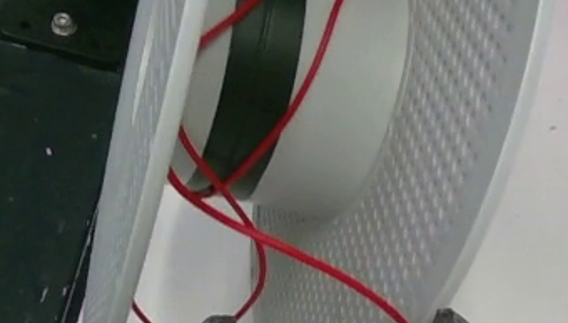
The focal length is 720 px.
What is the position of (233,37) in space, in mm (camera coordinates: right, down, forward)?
(-13, -30, 183)

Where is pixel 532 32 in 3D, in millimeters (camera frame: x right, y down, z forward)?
(52, -27, 151)

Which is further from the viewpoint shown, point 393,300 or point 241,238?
point 241,238

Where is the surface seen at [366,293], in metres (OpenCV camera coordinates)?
(0.021, 0.034, 0.181)

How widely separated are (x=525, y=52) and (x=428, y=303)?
58 millimetres

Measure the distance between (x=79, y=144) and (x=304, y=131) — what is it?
0.816ft

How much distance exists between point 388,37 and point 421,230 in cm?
5.8

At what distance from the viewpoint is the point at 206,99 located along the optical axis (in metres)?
0.180

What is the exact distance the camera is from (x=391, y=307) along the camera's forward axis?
0.172 m

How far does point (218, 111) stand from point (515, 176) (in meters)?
0.336

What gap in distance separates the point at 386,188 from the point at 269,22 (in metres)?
0.052

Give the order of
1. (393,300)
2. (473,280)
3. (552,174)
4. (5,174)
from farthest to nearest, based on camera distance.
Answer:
(552,174) → (473,280) → (5,174) → (393,300)

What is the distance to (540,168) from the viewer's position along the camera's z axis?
0.479 meters

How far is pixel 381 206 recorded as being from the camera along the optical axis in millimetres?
189

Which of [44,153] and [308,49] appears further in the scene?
[44,153]

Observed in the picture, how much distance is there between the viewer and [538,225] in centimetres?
45.2

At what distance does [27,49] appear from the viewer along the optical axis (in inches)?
16.95

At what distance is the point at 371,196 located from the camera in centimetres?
19.5

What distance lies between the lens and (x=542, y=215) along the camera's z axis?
0.457 meters

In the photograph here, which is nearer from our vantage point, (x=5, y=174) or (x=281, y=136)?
(x=281, y=136)

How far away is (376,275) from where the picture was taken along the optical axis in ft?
0.607

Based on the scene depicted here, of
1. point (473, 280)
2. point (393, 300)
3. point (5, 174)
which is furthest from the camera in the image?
point (473, 280)

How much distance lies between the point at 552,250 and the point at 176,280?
23.9 centimetres
